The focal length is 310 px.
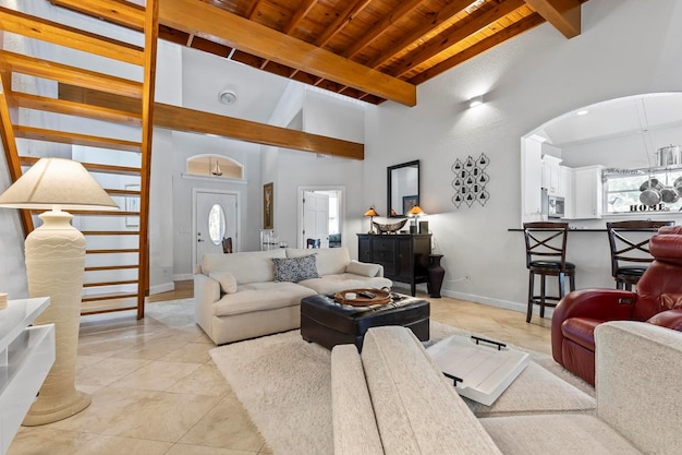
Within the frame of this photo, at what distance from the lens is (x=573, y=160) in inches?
243

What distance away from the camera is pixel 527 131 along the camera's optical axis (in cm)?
386

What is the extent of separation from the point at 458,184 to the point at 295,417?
3.94m

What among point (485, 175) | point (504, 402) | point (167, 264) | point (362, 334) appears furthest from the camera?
point (167, 264)

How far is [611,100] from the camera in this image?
3227mm

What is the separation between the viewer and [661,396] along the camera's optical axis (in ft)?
2.61

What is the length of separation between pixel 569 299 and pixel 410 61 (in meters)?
4.04

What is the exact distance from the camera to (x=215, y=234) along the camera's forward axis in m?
7.41

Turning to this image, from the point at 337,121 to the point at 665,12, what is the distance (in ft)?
15.4

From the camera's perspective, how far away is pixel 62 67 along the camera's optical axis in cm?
217

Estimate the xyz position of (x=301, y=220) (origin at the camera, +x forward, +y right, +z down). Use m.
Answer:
(6.77, -0.85, -0.14)

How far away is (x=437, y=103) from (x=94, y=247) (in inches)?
223

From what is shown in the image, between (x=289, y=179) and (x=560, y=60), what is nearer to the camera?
(x=560, y=60)

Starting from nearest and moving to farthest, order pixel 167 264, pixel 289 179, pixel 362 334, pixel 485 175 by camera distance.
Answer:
pixel 362 334 < pixel 485 175 < pixel 167 264 < pixel 289 179

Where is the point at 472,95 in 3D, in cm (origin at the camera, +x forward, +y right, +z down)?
(448, 188, -189)

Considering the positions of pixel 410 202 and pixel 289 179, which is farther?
pixel 289 179

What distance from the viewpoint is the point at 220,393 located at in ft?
6.53

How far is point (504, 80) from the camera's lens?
4092 millimetres

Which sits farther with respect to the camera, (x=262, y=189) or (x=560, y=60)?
(x=262, y=189)

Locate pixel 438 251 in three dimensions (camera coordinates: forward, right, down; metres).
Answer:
(4.99, 1.56, 0.38)

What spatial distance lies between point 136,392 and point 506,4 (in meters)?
5.01

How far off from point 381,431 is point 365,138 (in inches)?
246

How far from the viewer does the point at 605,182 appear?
5.80 metres
